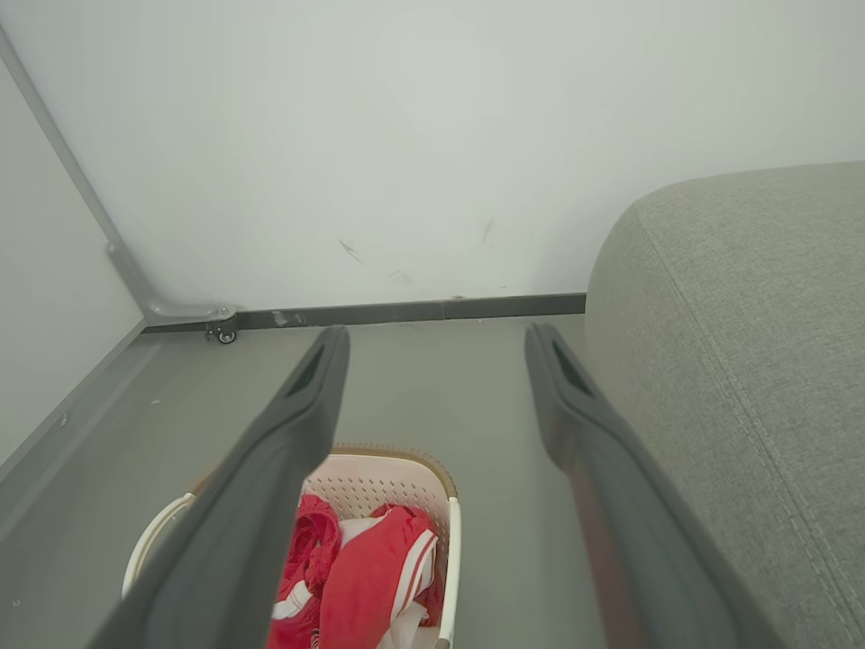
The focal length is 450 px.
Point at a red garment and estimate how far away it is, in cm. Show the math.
Location: (382, 569)
Opposite edges: (341, 550), (405, 608)
Size in pixels = √((405 − 341)² + (608 − 550)²) = 86 px
Physical size ≈ 8.6 cm
Distance = focal length × physical size / size in pixels = 450 × 8.6 / 86 = 45.0 cm
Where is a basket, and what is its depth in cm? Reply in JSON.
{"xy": [366, 476], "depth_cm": 54.7}
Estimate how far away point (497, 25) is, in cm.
59.9
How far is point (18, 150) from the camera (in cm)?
74.1
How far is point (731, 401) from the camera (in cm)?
26.8
